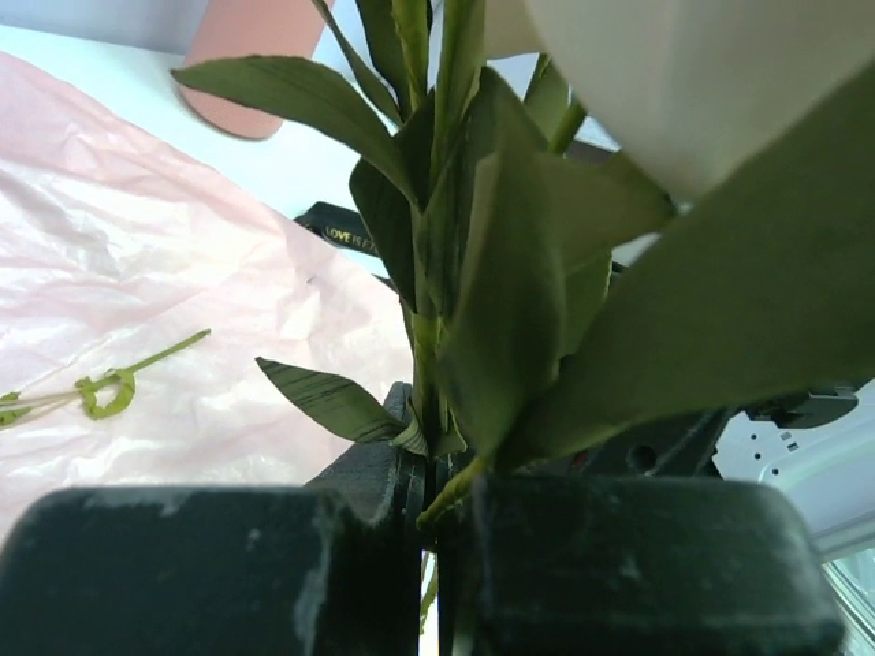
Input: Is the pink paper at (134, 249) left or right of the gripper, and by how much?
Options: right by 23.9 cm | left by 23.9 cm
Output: left by 23.9 cm
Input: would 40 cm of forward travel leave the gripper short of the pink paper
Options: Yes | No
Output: No
